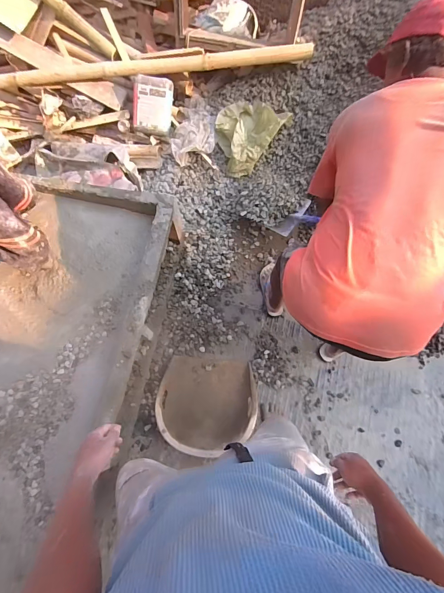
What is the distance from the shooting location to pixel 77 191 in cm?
133.0

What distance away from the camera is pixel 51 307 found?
4.035 ft

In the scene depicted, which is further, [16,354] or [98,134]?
[98,134]

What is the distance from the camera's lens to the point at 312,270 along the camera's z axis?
0.76 metres

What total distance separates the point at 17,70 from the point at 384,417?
2.42 m

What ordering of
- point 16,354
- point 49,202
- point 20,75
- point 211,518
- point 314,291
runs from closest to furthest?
point 211,518, point 314,291, point 16,354, point 49,202, point 20,75

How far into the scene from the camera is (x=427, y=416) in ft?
4.63

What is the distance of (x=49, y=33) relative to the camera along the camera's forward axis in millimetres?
1540

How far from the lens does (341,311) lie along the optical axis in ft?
2.39

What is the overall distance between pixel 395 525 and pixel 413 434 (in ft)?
3.45

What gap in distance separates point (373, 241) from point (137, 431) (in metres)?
1.15

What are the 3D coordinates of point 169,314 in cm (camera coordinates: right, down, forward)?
(-24.5, 8.3, 148.3)

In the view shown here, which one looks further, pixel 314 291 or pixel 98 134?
pixel 98 134

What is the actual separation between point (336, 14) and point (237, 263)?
1170mm

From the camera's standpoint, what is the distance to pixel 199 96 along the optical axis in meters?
1.66

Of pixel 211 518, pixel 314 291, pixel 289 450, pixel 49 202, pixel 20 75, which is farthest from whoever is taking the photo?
pixel 20 75

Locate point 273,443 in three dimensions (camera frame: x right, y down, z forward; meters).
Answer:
(0.107, 0.303, 0.658)

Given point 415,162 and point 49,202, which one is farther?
point 49,202

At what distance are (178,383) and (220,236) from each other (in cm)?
74.9

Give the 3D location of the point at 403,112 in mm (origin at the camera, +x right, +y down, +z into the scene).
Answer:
(389, -393, 682)

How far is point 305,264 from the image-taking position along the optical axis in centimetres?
77.8

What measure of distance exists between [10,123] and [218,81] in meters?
1.11

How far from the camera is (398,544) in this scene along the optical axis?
0.51 metres
